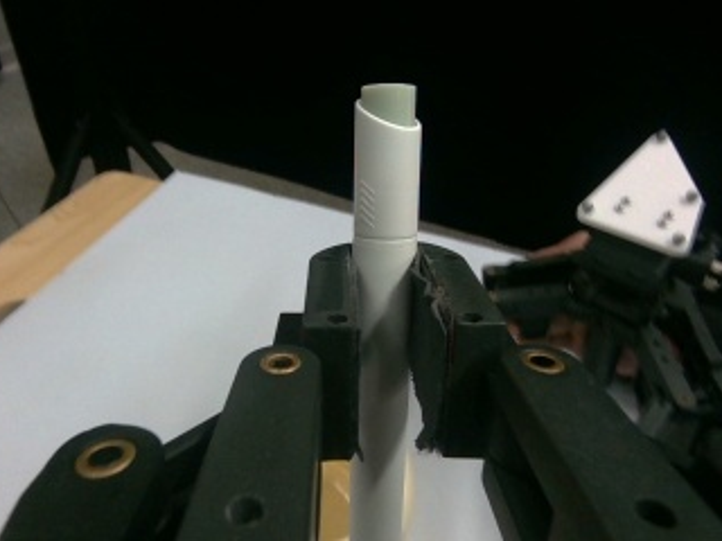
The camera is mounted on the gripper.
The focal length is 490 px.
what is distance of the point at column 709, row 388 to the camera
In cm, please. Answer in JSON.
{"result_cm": 26.0}

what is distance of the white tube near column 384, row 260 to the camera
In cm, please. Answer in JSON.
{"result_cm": 8.9}

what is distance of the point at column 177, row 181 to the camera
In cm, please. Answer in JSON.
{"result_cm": 56.3}

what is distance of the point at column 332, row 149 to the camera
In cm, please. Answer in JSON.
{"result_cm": 116.5}

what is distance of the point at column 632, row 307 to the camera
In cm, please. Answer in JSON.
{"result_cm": 28.6}

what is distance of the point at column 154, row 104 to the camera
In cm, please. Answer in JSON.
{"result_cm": 134.3}

